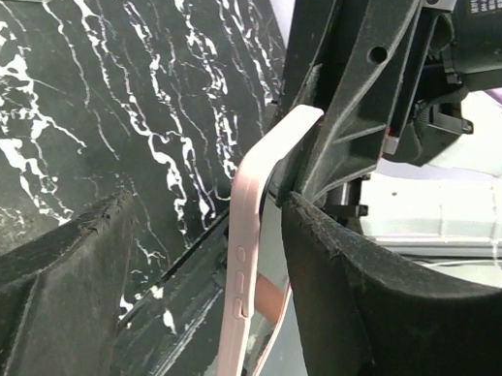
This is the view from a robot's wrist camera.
In the left-right direction, the pink phone at pixel (252, 294) is displaced from the claw by 0.7 inches to the right.
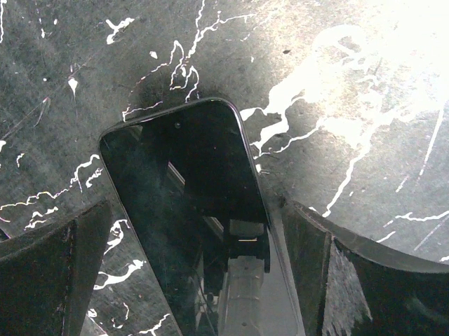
In the left-right direction, the phone at pixel (177, 157) is displaced from the claw by 0.3 inches to the left.
